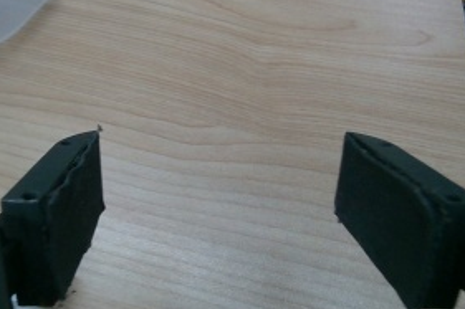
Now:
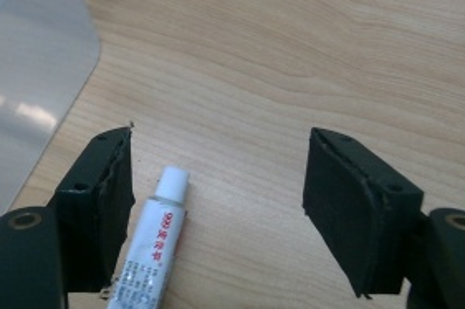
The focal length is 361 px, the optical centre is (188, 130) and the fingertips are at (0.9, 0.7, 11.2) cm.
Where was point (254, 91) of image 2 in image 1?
[150, 150]
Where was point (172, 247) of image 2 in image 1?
out of view
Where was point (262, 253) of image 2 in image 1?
out of view
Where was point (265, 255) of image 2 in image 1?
out of view
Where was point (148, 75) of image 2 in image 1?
[25, 145]
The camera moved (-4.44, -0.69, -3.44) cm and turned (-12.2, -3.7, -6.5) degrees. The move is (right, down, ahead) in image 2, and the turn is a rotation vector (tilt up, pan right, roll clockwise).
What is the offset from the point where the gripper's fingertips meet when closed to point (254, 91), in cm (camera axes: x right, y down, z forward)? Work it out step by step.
Same point in image 1: (150, 150)
Lens distortion: small
With the camera's turn undone = (150, 150) rotated by (12.2, 3.7, 6.5) degrees = (176, 70)
Parallax in x = 176 - 254 = -78 px
Pixels from centre = 176 - 188 = -12 px
Depth = (focal length * move right - pixels from centre * move ahead) / parallax = (361 * (-4.44) - (-12) * (-3.44)) / (-78) = (-1602.84 - 41.28) / (-78) = -1644.12 / (-78) = 21.1 cm
Right of the camera = (x - centre x) * depth / focal length = (254 - 188) * 21.1 / 361 = 3.9 cm
Down from the camera = (y - centre y) * depth / focal length = (91 - 130) * 21.1 / 361 = -2.3 cm
From the fingertips = (right, down, depth) - fingertips = (3.9, -2.3, 21.1) - (0.9, 0.7, 11.2) = (3.0, -3.0, 9.9) cm
Between the fingers? no
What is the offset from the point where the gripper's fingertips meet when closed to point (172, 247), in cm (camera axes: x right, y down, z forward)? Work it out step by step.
Same point in image 1: out of view, so can't triangulate
Estimated depth: about 16.6 cm
Right of the camera = (x - centre x) * depth / focal length = (172 - 188) * 16.6 / 361 = -0.7 cm
Down from the camera = (y - centre y) * depth / focal length = (247 - 130) * 16.6 / 361 = 5.4 cm
From the fingertips = (right, down, depth) - fingertips = (-0.7, 5.4, 16.6) - (0.9, 0.7, 11.2) = (-1.6, 4.7, 5.4) cm
Between the fingers? no
